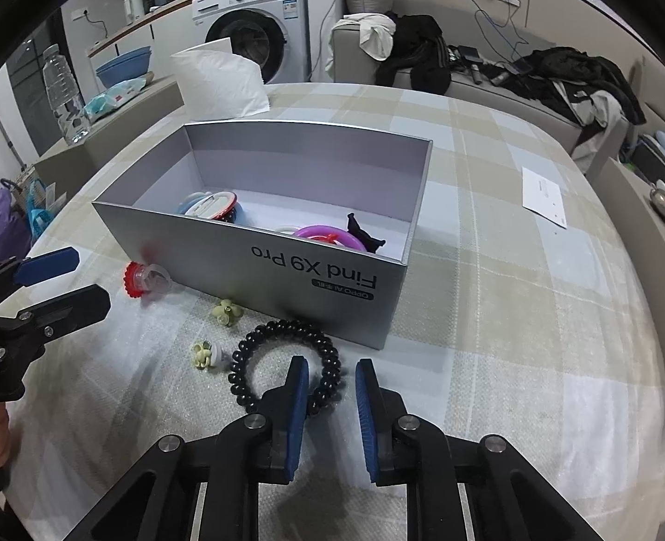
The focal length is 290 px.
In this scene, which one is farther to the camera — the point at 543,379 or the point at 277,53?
the point at 277,53

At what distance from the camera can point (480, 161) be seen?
0.25 metres

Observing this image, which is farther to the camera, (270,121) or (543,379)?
(270,121)

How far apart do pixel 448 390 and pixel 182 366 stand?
13.5 centimetres

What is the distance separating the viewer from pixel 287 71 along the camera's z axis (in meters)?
1.14

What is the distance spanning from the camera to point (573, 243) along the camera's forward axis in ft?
0.59

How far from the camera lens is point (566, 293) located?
15.0 centimetres

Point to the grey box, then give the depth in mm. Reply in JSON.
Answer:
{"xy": [325, 279], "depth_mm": 103}

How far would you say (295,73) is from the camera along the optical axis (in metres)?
1.15

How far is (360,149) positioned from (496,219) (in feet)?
0.40

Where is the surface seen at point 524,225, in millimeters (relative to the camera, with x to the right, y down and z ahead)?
(155, -39, 191)

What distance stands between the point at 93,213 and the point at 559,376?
1.400 feet

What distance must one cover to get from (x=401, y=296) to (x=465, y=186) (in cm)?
13.6

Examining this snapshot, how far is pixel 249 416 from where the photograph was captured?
2.94 inches

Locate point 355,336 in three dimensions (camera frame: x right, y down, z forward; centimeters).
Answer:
(1.1, 3.0, 13.0)

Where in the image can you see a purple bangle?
[327, 236]

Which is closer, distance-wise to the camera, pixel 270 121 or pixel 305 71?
pixel 270 121

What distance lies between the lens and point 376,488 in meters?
0.09

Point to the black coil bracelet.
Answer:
(286, 365)

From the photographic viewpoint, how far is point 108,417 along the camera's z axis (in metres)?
0.11

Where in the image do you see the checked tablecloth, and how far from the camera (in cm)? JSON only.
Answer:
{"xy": [487, 365], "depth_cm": 12.5}
